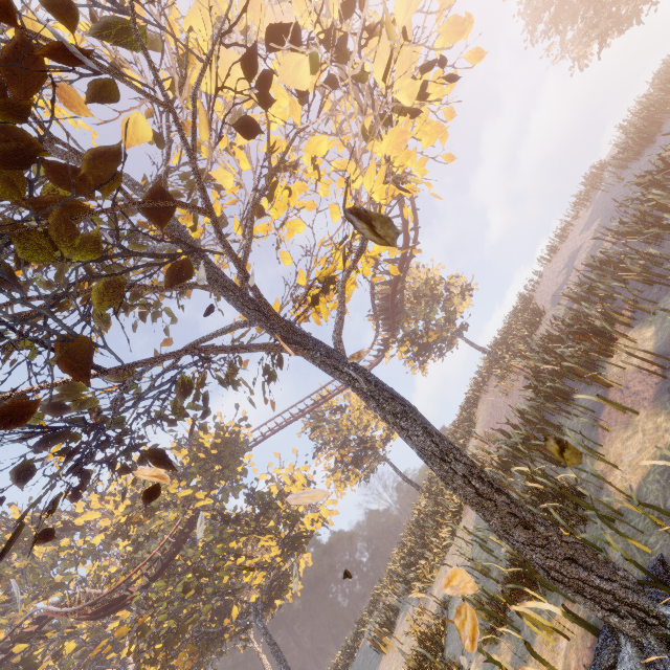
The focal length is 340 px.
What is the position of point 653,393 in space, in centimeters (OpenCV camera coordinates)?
(626, 114, 657)

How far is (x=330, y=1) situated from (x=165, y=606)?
25.6 m

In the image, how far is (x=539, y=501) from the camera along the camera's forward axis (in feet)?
26.6

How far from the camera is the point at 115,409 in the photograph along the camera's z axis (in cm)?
392

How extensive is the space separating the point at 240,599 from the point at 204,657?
16.3 m

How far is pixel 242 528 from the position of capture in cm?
2097

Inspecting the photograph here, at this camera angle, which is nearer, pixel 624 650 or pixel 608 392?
pixel 624 650

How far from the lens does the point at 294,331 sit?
15.8 ft

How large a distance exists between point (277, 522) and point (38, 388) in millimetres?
22464

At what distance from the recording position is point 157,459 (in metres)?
4.66

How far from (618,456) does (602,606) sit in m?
4.07

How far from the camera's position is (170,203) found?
3146 mm

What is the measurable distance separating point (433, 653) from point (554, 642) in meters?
6.67

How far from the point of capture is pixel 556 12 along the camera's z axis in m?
22.4

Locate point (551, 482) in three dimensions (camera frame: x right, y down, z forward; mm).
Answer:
(5155, 3507, 7988)

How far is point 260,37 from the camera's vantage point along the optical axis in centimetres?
357

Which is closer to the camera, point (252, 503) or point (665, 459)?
point (665, 459)

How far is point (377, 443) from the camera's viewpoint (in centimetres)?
3038

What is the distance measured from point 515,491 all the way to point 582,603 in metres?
7.20

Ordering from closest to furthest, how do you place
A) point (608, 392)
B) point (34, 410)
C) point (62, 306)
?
point (34, 410), point (62, 306), point (608, 392)

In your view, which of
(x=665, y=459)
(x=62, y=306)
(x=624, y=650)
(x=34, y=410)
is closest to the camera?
(x=34, y=410)

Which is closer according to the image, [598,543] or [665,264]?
[598,543]

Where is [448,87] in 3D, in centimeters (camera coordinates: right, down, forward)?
(220, -480, 649)
